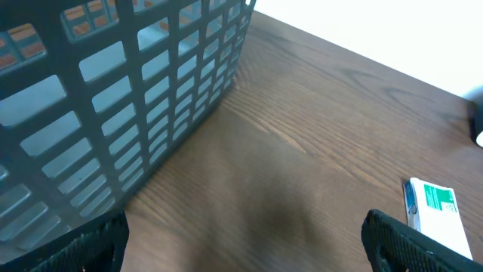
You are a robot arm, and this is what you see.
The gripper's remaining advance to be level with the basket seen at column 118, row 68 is 64 millimeters.
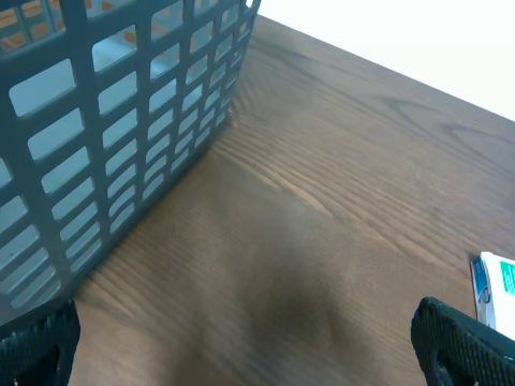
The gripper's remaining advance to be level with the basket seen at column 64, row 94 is 64 millimeters.
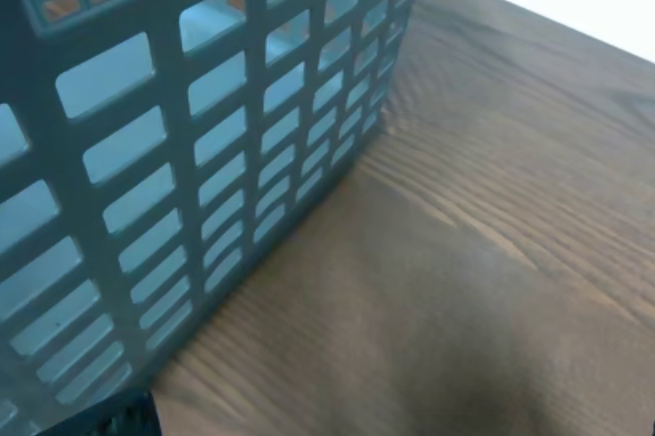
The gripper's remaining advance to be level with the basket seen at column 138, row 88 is 64 millimeters.
